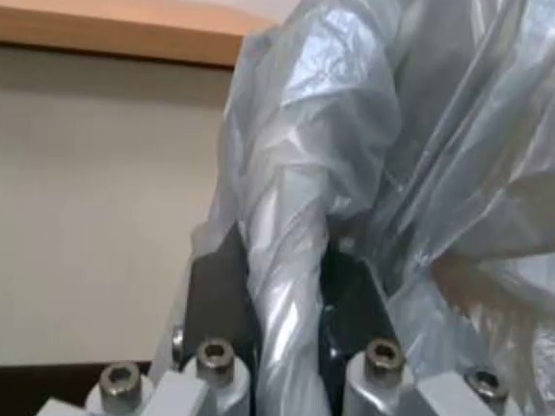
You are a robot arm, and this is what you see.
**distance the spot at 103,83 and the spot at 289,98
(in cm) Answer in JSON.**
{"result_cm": 14.0}

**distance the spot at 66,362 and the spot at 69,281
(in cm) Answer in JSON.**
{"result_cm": 4.1}

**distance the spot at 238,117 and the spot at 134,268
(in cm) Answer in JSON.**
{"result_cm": 14.5}

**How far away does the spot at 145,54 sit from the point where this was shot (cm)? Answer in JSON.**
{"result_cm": 22.8}

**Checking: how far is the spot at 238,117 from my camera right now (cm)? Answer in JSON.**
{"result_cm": 15.1}

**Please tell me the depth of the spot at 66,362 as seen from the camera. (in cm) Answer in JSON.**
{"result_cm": 27.0}

